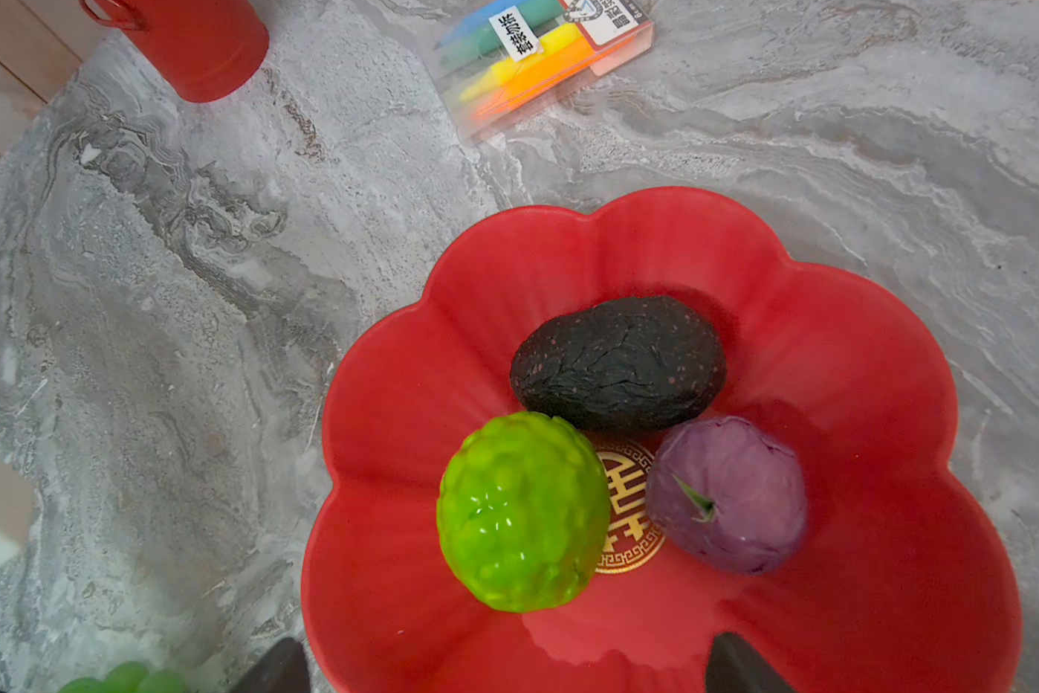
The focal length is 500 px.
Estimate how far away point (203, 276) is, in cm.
34.9
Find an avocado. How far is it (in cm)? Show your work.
Location: (617, 366)
Opposite edges: (510, 374), (724, 357)
Apparent span = sqrt((724 - 510)^2 + (374 - 357)^2) = 215 px
Real span: about 9.0 cm
Distance from the camera = focal length * real span / apparent span = 500 * 9.0 / 215 = 20.9 cm
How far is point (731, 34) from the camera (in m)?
0.318
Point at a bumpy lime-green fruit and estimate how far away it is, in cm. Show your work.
Location: (523, 506)
Opposite edges: (438, 524), (607, 499)
Apparent span = sqrt((607 - 438)^2 + (524 - 499)^2) = 171 px
Real span: about 6.5 cm
Distance from the camera = focal length * real span / apparent span = 500 * 6.5 / 171 = 19.0 cm
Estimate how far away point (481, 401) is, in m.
0.252
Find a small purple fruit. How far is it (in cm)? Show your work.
Location: (726, 478)
Opposite edges: (694, 555), (766, 435)
Apparent span = sqrt((766 - 694)^2 + (555 - 435)^2) = 140 px
Real span: about 5.0 cm
Distance from the camera = focal length * real span / apparent span = 500 * 5.0 / 140 = 17.9 cm
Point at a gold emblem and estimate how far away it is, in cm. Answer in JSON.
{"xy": [632, 537], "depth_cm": 23.0}
